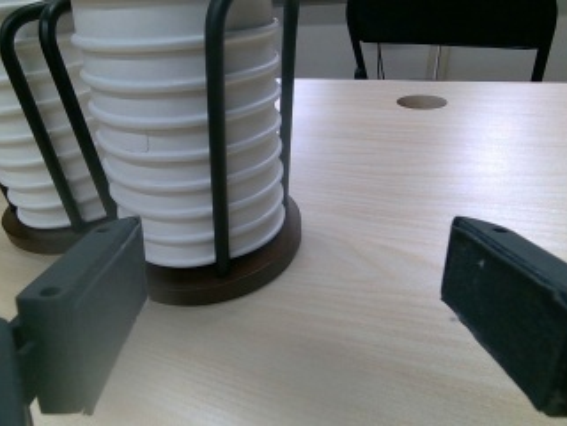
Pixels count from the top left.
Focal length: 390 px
Input: what is distance of the spot at (261, 187) to the camera
(Unit: inches)
Output: 7.0 in
Input: So how far away from us is the spot at (372, 194) in this picture? (Unit: inches)
Output: 10.2 in
Input: quick check: the spot at (445, 178) or the spot at (162, 142) closer to cam?
Output: The spot at (162, 142)
Input: Which of the spot at (114, 238) or the spot at (142, 91) is the shorter distance from the camera?
Output: The spot at (114, 238)
Input: how far away is the spot at (94, 180) from the camera in this shot
(Unit: inches)
Output: 7.3 in
Input: Estimate the real-world distance between the spot at (162, 142) and the spot at (445, 178). (Unit: inches)
Output: 7.9 in
Input: Distance between the spot at (114, 238) and the spot at (372, 194) please
(Unit: inches)
Output: 7.9 in
